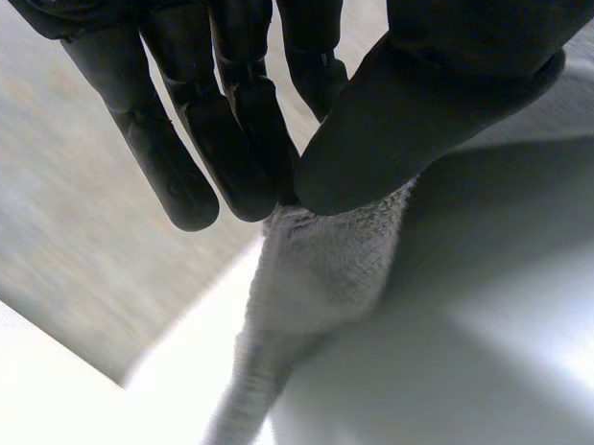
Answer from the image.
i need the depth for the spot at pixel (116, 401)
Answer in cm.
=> Close to 60.1 centimetres.
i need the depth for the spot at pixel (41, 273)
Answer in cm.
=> Close to 61.6 centimetres.
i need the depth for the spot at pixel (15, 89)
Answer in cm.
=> Close to 57.4 centimetres.
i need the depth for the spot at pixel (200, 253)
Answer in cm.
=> Close to 68.3 centimetres.
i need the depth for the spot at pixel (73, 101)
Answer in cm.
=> Close to 59.7 centimetres.
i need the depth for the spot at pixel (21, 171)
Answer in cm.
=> Close to 59.0 centimetres.
